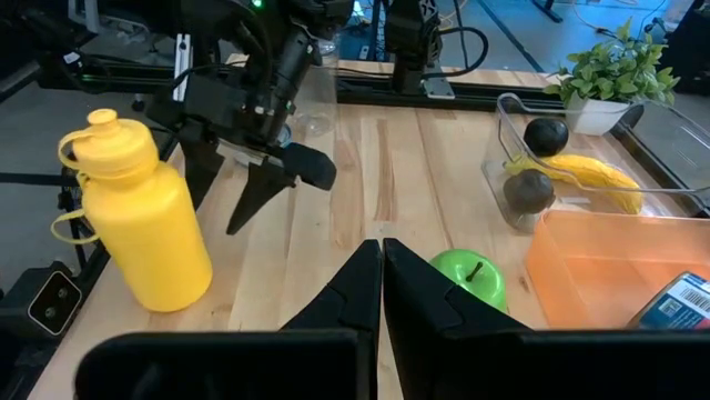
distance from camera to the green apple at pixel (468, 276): 0.32m
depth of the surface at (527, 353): 0.04m
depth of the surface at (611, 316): 0.37m
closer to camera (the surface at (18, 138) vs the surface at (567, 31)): The surface at (18, 138)
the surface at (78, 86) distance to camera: 0.62m
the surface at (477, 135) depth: 0.60m
